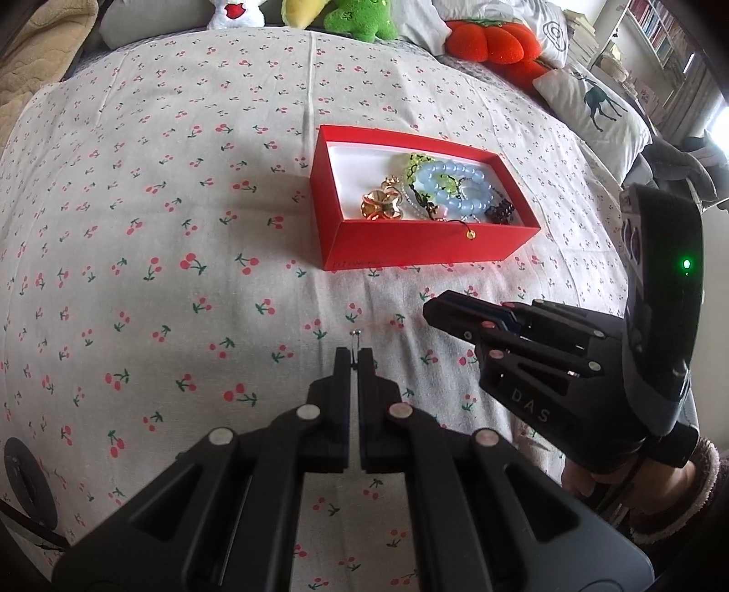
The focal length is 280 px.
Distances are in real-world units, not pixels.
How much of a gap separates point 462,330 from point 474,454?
95 mm

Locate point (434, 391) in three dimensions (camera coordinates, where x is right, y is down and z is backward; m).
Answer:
(0.055, 0.070, -0.173)

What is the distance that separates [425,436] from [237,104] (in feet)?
1.081

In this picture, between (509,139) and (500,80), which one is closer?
(509,139)

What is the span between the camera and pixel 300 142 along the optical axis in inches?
9.22

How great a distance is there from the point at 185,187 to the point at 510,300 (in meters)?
0.286

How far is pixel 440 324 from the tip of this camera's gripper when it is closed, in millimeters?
66

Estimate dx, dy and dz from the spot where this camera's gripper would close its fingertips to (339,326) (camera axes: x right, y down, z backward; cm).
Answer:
(-0.8, -1.0, -4.4)

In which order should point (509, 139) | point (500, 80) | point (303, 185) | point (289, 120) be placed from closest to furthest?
point (303, 185)
point (289, 120)
point (509, 139)
point (500, 80)

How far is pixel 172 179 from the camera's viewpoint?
0.184 meters

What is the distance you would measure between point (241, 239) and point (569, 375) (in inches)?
7.88

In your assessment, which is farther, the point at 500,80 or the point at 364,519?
the point at 500,80

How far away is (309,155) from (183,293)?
16.1 cm

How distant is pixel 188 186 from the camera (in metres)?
0.184

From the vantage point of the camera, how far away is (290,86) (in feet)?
0.899

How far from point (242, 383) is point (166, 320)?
60 mm

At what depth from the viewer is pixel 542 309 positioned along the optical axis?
0.484 ft

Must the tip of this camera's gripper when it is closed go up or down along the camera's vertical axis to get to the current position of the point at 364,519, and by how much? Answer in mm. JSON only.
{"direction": "down", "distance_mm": 97}

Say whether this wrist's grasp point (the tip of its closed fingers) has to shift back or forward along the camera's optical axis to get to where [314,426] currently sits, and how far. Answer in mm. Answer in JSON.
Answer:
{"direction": "back", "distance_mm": 58}

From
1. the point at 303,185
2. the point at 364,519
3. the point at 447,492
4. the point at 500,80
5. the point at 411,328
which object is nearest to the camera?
the point at 447,492

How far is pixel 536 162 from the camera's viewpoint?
0.376 m

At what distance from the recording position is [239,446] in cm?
6.5

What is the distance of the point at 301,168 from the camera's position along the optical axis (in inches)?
8.79

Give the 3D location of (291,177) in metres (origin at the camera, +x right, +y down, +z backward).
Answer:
(-0.051, -0.090, -0.215)

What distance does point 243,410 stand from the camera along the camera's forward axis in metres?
0.136

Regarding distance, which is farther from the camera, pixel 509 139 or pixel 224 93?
pixel 509 139

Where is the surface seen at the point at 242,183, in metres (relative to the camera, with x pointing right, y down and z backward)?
(-0.086, -0.081, -0.197)
